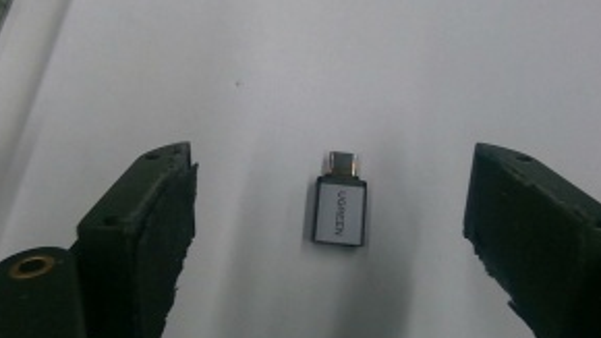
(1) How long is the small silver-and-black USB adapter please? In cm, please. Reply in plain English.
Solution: About 2.6 centimetres.
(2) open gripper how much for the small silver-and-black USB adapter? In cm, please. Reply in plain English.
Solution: Close to 1.4 centimetres.
